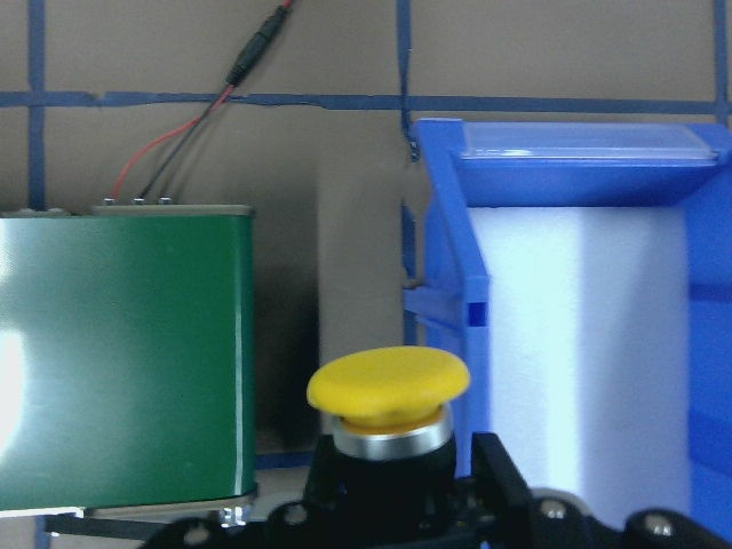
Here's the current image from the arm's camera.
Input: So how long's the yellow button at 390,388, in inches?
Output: 1.7 inches
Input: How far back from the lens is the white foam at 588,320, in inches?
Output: 13.7 inches
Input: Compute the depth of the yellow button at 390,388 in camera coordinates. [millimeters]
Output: 139 millimeters
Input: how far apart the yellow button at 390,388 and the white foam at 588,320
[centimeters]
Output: 25.2 centimeters
